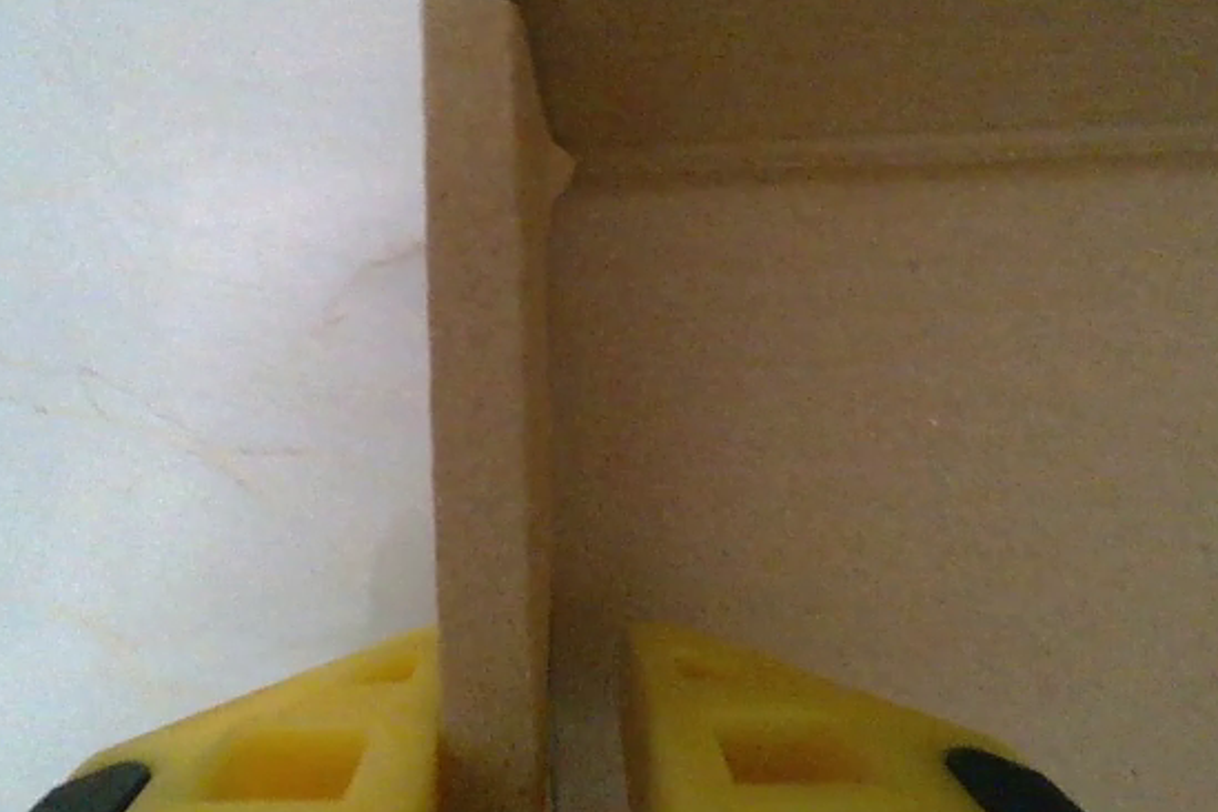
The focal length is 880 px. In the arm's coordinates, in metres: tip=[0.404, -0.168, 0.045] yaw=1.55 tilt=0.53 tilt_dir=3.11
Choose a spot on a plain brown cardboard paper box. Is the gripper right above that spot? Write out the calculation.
Plain brown cardboard paper box: at (855, 364)
Spot straight below the gripper: (548, 667)
Gap right in the image: about 0.041 m
Gap up in the image: about 0.034 m
Image right, in the arm's axes = (cos(yaw), sin(yaw)) = (cos(1.55), sin(1.55)) = (0.021, 1.000)
Image up, in the arm's axes = (-sin(yaw), cos(yaw)) = (-1.000, 0.021)
Move = gap right * image right + gap up * image up = 0.041 * (0.021, 1.000) + 0.034 * (-1.000, 0.021) = (-0.033, 0.042) m
Goal = tip + move = (0.404, -0.168) + (-0.033, 0.042) = (0.371, -0.126) m
Length of the move = sqrt((-0.033)^2 + 0.042^2) = 0.053 m
Lined up (within 0.02 m)? 0.053 >= 0.02, so no
